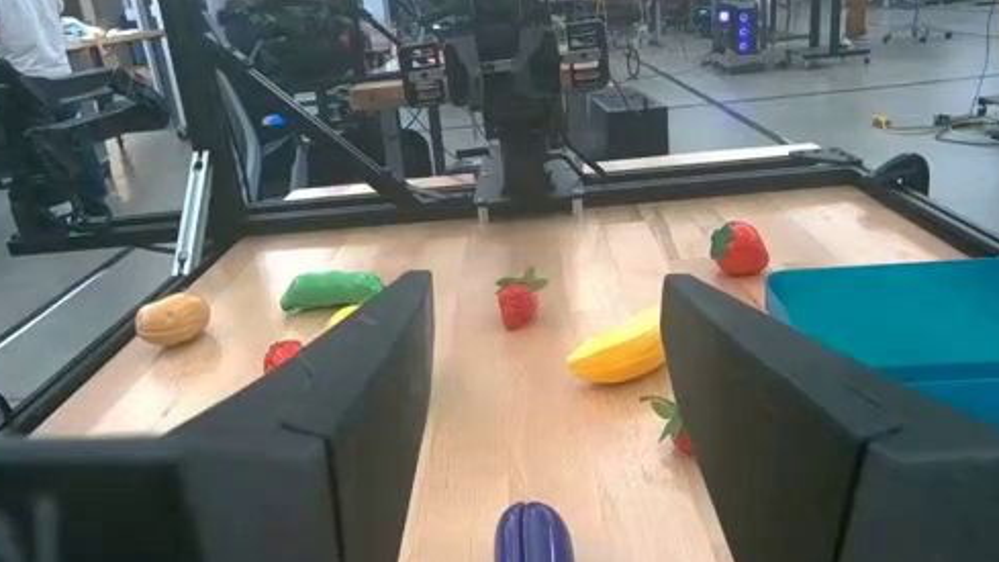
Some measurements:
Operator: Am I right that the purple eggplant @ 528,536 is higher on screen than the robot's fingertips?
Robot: no
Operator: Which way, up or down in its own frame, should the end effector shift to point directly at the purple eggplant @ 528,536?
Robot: down
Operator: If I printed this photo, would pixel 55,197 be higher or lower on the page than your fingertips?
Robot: higher
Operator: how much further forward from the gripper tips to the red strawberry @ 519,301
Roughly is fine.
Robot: 36 centimeters
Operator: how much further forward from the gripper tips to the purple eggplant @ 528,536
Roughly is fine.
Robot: 12 centimeters
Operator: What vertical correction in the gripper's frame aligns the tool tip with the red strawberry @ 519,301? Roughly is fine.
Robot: 20 centimeters down
